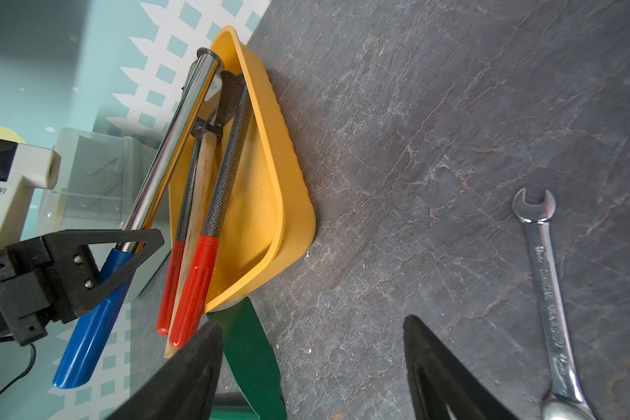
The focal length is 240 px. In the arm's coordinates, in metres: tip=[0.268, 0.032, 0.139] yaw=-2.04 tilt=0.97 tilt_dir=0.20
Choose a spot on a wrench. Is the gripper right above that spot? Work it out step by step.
Wrench: at (541, 262)
Going straight down, the gripper lands at: (422, 304)
Error right in the picture ≈ 0.075 m
Error up in the picture ≈ 0.029 m
Picture right, in the arm's axes = (cos(yaw), sin(yaw)) = (cos(-2.04), sin(-2.04)) = (-0.452, -0.892)
Picture up, in the arm's axes = (-sin(yaw), cos(yaw)) = (0.892, -0.452)
Move = error right × picture right + error up × picture up = 0.075 × (-0.452, -0.892) + 0.029 × (0.892, -0.452) = (-0.008, -0.080) m
New position = tip + move = (0.268, 0.032) + (-0.008, -0.080) = (0.260, -0.048) m
Distance to move = √((-0.008)² + (-0.080)²) = 0.080 m
Lined up (within 0.02 m)? 0.080 ≥ 0.02, so no
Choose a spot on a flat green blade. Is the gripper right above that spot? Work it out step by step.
Flat green blade: at (248, 348)
Going straight down, the gripper lands at: (422, 304)
Error right in the picture ≈ -0.190 m
Error up in the picture ≈ -0.059 m
Picture right, in the arm's axes = (cos(yaw), sin(yaw)) = (cos(-2.04), sin(-2.04)) = (-0.452, -0.892)
Picture up, in the arm's axes = (-sin(yaw), cos(yaw)) = (0.892, -0.452)
Move = error right × picture right + error up × picture up = -0.190 × (-0.452, -0.892) + (-0.059) × (0.892, -0.452) = (0.033, 0.196) m
New position = tip + move = (0.268, 0.032) + (0.033, 0.196) = (0.301, 0.228) m
Distance to move = √(0.033² + 0.196²) = 0.199 m
Lined up (within 0.02 m)? 0.199 ≥ 0.02, so no
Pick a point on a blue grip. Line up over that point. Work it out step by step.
Blue grip: at (88, 330)
Going straight down, the gripper lands at: (422, 304)
Error right in the picture ≈ -0.228 m
Error up in the picture ≈ -0.025 m
Picture right, in the arm's axes = (cos(yaw), sin(yaw)) = (cos(-2.04), sin(-2.04)) = (-0.452, -0.892)
Picture up, in the arm's axes = (-sin(yaw), cos(yaw)) = (0.892, -0.452)
Move = error right × picture right + error up × picture up = -0.228 × (-0.452, -0.892) + (-0.025) × (0.892, -0.452) = (0.081, 0.215) m
New position = tip + move = (0.268, 0.032) + (0.081, 0.215) = (0.349, 0.247) m
Distance to move = √(0.081² + 0.215²) = 0.230 m
Lined up to begin with (within 0.02 m)? 0.230 ≥ 0.02, so no
